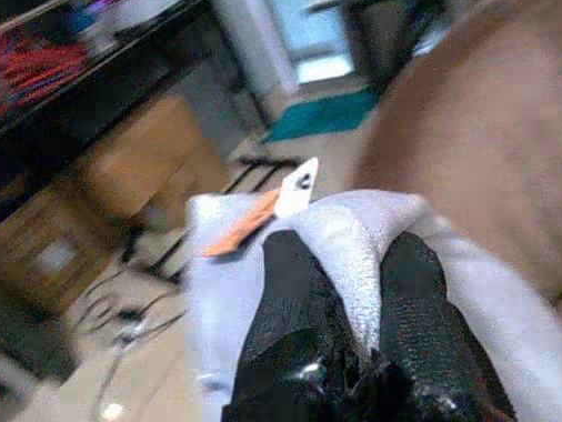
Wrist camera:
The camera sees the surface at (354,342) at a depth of 63 mm.
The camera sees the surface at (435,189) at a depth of 457 mm.
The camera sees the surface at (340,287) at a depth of 68 mm.
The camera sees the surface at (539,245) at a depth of 504 mm.
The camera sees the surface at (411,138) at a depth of 475 mm.
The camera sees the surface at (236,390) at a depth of 62 mm.
